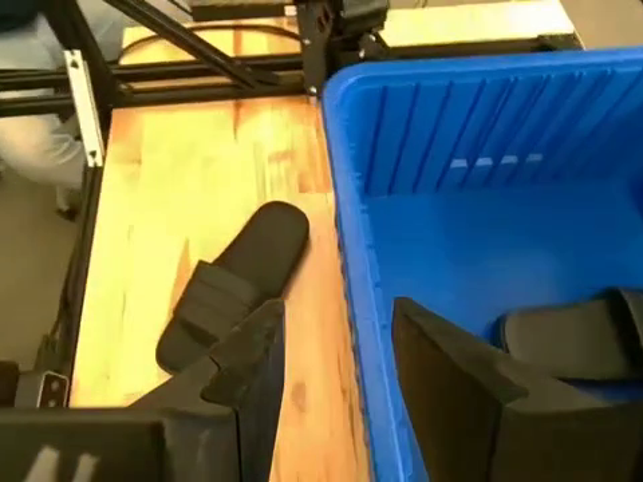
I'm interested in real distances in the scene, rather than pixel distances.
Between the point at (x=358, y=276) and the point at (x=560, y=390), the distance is 0.253 metres.
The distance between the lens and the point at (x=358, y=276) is 0.317 metres.
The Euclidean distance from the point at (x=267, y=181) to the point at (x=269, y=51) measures 0.256 metres.
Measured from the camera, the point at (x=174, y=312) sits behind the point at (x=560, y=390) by 0.400 metres.
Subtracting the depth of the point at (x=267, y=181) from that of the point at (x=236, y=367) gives -0.523 metres.
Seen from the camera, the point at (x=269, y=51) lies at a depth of 0.706 metres.
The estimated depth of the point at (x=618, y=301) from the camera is 0.468 metres.
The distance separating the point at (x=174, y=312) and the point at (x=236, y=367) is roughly 0.426 metres.
